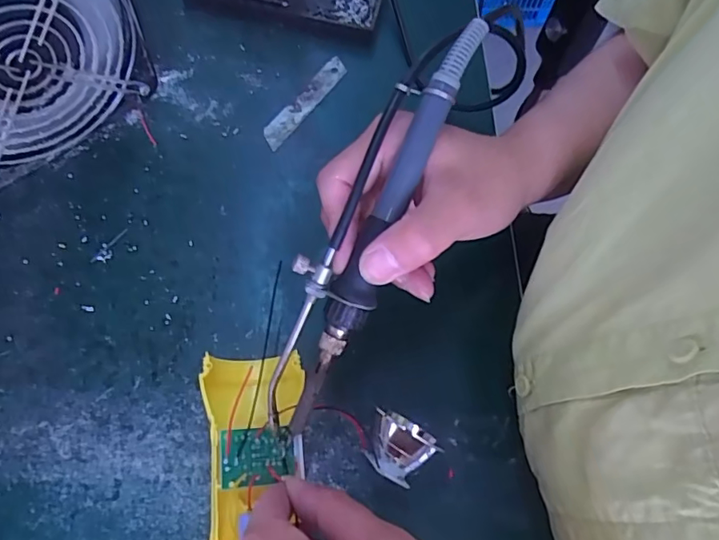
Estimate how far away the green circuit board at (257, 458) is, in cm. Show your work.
Edge pixels: (219, 459), (293, 458)
Physical size parallel to the image plane ≈ 3.5 cm
Size in the image = √((293 - 219)² + (459 - 458)²) = 74 px
Focal length ≈ 520 px
Distance from the camera = focal length · physical size / size in the image = 520 · 3.5 / 74 = 24.6 cm
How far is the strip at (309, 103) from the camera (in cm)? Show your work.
Edge pixels: (342, 63), (267, 143)
Physical size parallel to the image plane ≈ 8.3 cm
Size in the image = √((342 - 267)² + (143 - 63)²) = 110 px
Distance from the camera = focal length · physical size / size in the image = 520 · 8.3 / 110 = 39.2 cm
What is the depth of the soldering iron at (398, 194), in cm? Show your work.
Edge pixels: (483, 18), (267, 396)
Physical size parallel to the image plane ≈ 19.4 cm
Size in the image = √((483 - 267)² + (396 - 18)²) = 435 px
Distance from the camera = focal length · physical size / size in the image = 520 · 19.4 / 435 = 23.2 cm
